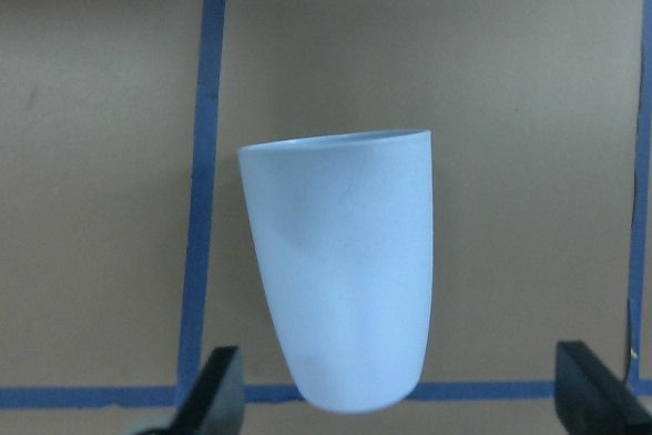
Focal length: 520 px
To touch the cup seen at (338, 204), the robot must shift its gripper 2 cm left, 4 cm up and 3 cm forward.
